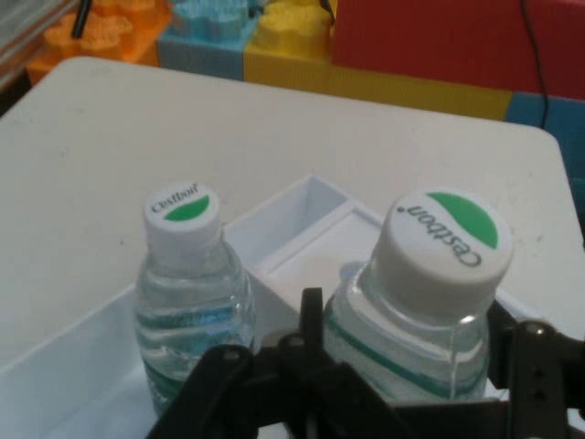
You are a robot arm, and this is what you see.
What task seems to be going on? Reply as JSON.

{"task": "moving a water bottle into or out of a white tray"}

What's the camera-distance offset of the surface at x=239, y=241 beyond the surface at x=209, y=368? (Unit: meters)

about 0.272 m

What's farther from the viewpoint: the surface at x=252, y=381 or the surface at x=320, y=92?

the surface at x=320, y=92

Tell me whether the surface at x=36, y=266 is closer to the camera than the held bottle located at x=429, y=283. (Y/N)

N

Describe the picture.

A black gripper is at a clear bottle with a white and green cap, beside a similar bottle and a white divided tray on a white table, with colourful blocks behind.

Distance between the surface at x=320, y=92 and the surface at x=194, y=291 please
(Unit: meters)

about 0.766 m

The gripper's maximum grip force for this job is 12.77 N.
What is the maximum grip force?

The maximum grip force is 12.77 N.

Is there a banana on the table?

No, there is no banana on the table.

